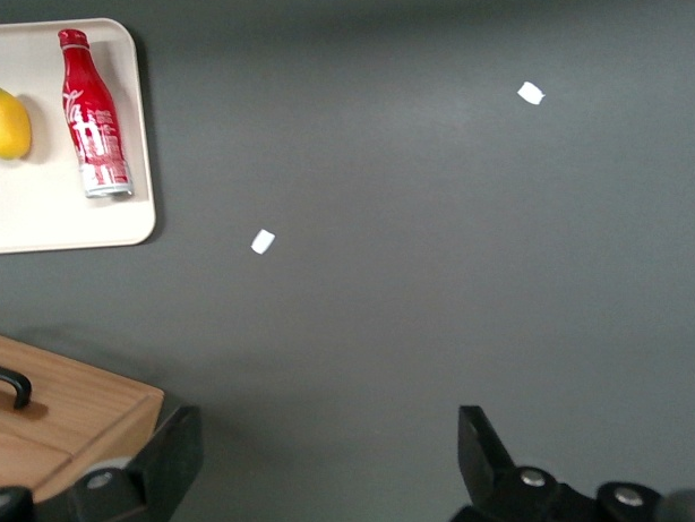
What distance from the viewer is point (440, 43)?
1.719ft

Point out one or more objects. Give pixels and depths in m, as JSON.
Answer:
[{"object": "coke bottle", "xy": [92, 116], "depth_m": 0.501}, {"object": "tray", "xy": [31, 213], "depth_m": 0.551}]

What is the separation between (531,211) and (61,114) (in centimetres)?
59.6

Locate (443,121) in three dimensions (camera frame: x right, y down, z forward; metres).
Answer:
(0.117, -0.171, 0.533)

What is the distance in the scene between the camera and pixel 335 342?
1.841 feet

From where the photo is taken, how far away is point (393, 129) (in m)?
0.54

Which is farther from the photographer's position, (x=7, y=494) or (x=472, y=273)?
(x=472, y=273)

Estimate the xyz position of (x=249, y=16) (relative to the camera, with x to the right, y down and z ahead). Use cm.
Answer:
(-11.8, -29.4, 52.4)

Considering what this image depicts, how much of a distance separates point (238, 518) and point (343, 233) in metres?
0.41

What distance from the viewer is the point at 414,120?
534 millimetres

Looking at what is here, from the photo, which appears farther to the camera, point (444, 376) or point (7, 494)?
point (444, 376)

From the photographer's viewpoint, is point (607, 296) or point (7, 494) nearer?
point (7, 494)

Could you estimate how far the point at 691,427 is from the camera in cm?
56.9

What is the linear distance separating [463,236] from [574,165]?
16.2 cm

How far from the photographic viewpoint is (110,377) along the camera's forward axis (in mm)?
546

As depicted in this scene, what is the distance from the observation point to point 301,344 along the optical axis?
1.843 ft

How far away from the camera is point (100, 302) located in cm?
55.9

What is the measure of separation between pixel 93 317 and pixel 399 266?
1.305 feet
